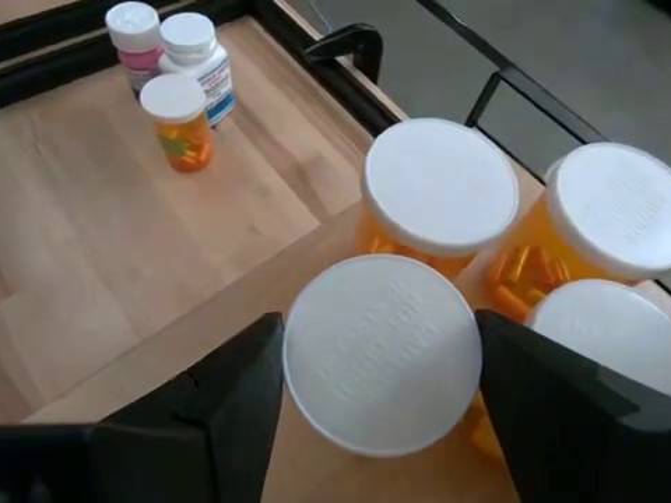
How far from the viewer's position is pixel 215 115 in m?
0.377

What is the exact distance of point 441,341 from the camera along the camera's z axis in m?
0.099

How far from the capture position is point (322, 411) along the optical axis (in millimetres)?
91

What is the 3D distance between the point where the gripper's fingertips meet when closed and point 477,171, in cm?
5.2

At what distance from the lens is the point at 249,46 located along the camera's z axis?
43.6 cm

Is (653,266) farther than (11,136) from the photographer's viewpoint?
No

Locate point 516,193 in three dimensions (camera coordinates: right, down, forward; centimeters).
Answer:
(5.0, -1.6, 12.5)

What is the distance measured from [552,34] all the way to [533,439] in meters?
2.157

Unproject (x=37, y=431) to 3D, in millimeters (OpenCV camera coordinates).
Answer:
(-23, 14, 35)

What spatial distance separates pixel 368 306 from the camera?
101mm

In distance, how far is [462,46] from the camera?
1.734m

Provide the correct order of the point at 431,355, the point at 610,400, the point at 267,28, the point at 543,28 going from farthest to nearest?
the point at 543,28, the point at 267,28, the point at 431,355, the point at 610,400

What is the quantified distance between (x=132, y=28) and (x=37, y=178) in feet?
0.438

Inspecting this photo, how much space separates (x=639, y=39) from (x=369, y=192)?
232.4 cm

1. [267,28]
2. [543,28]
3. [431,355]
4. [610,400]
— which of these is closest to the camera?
[610,400]

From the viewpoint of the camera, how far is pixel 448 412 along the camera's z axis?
92mm

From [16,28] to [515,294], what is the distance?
454 mm

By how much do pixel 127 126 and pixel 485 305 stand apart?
0.330 m

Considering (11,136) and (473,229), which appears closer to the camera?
(473,229)

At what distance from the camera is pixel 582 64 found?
5.751ft

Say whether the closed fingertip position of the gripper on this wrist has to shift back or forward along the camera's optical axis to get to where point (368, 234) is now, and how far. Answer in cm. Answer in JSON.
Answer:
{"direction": "forward", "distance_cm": 2.5}

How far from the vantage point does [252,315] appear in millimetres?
171

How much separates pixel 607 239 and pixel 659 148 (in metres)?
1.828

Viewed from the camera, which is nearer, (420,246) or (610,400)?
(610,400)

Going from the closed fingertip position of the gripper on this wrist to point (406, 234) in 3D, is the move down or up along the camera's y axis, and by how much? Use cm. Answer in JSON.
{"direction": "up", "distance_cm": 2.3}

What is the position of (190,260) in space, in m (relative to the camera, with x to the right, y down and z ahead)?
(-0.104, 0.007, 0.329)

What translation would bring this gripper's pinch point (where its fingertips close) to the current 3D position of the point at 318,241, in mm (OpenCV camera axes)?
(-19, -23, 78)
